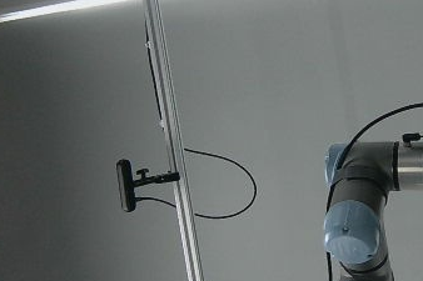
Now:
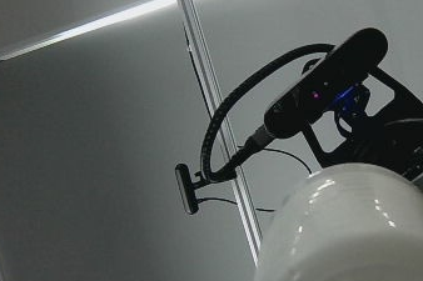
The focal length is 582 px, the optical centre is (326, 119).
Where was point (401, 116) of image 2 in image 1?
moved
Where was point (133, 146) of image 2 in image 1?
[70, 139]
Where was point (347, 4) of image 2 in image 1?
[307, 24]
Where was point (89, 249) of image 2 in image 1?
[8, 240]
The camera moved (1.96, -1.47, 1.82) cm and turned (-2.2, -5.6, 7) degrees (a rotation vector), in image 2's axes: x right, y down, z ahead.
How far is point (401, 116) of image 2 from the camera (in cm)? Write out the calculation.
Same point in image 1: it moved, so can't triangulate
Depth by eye ≈ 34.2 cm
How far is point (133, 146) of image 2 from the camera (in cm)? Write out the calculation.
Same point in image 1: (70, 139)
Lens distortion: small
Corrected for the turn = (70, 139) rotated by (2.2, 5.6, -7) degrees = (138, 143)
Parallax in x = 138 - 133 = 5 px, too small to triangulate
Depth by eye ≈ 272.5 cm
